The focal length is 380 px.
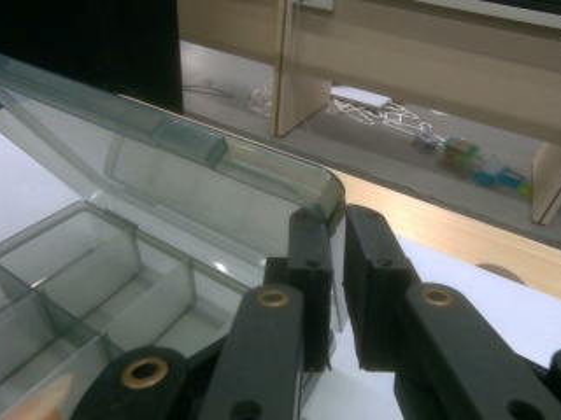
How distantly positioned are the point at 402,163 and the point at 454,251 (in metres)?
1.491

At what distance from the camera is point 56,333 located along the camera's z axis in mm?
221

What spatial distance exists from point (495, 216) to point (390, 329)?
1.639m

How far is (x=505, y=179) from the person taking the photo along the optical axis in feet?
5.574

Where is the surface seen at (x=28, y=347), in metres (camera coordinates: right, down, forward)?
(-0.134, 0.074, 0.209)

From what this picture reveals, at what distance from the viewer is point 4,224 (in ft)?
0.976

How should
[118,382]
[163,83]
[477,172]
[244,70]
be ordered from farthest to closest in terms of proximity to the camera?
[244,70]
[477,172]
[163,83]
[118,382]

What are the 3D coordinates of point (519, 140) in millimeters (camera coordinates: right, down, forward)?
(1328, -384, 2039)

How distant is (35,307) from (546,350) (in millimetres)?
310

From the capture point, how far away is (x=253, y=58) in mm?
1696

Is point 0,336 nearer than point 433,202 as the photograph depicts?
Yes

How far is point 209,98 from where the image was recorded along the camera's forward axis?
6.961 ft

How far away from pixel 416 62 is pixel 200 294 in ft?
4.666

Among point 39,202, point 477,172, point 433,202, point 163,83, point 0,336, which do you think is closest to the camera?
point 0,336

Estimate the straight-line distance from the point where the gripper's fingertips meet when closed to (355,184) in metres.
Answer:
0.315

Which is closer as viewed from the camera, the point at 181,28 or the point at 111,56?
the point at 111,56

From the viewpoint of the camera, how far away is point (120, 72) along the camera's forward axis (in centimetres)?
126.0

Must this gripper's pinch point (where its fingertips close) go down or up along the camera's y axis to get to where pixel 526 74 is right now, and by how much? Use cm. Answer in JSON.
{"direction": "up", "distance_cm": 46.9}

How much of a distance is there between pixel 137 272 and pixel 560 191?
1601 millimetres

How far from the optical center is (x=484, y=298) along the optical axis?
0.275m

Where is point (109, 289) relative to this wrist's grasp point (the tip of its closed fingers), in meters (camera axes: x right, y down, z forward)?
(-0.121, 0.043, 0.132)

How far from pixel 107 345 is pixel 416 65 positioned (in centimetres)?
148.8

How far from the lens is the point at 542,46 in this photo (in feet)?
3.869

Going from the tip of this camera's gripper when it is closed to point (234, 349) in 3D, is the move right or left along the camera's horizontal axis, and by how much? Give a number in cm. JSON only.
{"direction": "left", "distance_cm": 2.1}

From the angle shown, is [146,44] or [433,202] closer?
[146,44]

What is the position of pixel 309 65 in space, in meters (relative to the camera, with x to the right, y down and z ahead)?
(0.125, -0.614, 1.613)

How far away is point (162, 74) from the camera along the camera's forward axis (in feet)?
4.330
